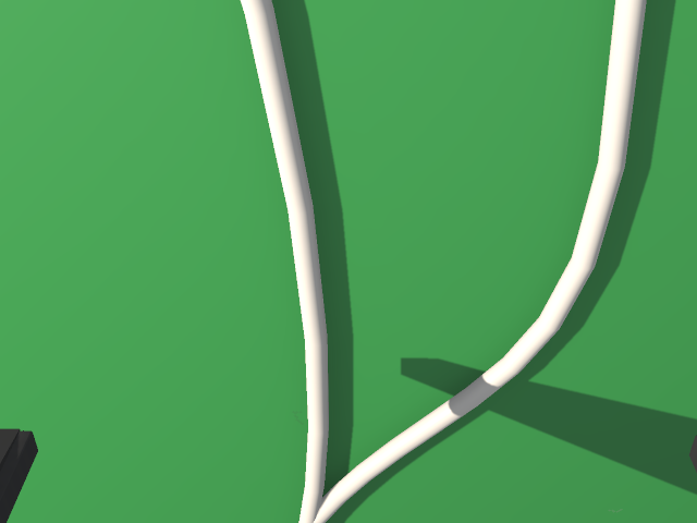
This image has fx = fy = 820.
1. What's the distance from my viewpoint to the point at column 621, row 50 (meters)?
approx. 0.127m
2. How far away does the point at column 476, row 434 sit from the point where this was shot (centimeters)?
approx. 18.1cm
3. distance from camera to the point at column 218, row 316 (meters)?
approx. 0.162m
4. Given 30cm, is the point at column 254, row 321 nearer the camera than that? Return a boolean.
true
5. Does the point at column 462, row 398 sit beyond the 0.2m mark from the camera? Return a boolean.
false
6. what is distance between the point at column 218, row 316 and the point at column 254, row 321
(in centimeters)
approx. 0.7cm
